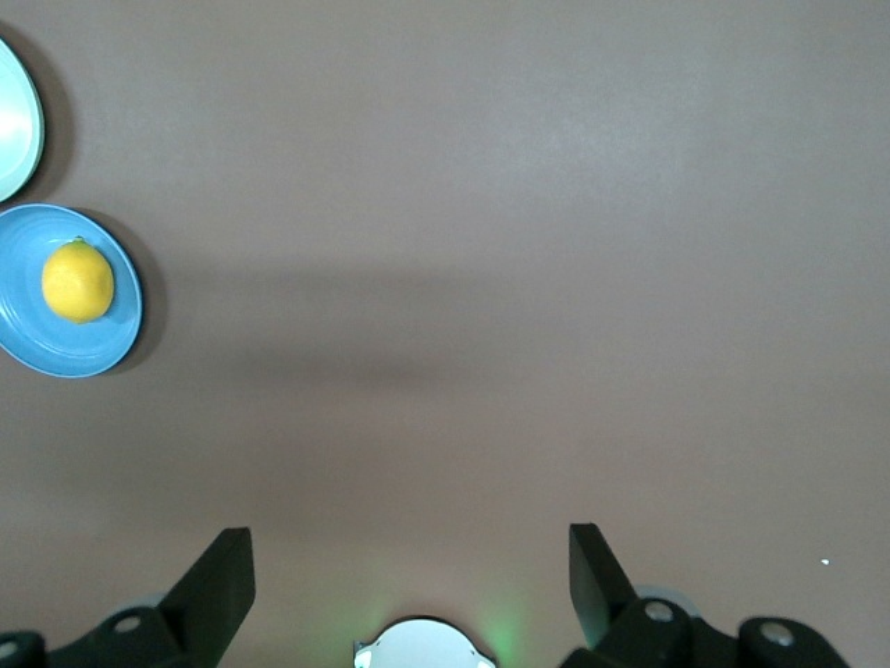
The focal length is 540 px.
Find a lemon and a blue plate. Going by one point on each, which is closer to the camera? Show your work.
Lemon: at (78, 279), depth ≈ 56.0 cm
Blue plate: at (63, 348), depth ≈ 62.9 cm
Comparison: 56.0 < 62.9
Closer to the camera: lemon
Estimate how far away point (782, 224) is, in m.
0.546
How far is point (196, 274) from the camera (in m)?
0.607
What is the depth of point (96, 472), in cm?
68.0
